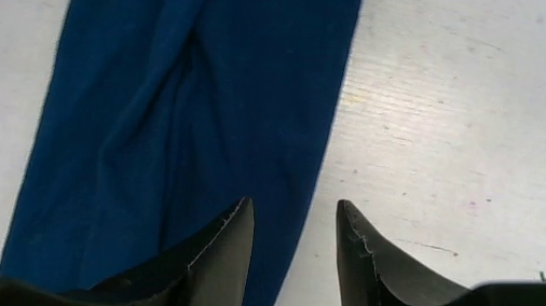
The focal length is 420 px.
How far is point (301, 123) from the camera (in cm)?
25.9
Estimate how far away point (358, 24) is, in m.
0.26
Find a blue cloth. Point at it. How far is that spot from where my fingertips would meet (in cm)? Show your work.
Where the fingertips would meet: pixel (293, 210), depth ≈ 14.9 cm
Blue cloth: pixel (204, 50), depth ≈ 24.8 cm
Ahead = object depth - fingertip depth = 24.8 - 14.9 = 9.9 cm
Right of the fingertips ≈ -5.7 cm
Down from the fingertips ≈ -8.4 cm
Distance = √(ahead² + right² + down²) = √(9.9² + (-5.7)² + (-8.4)²) = 14.2 cm
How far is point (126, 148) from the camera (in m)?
0.24
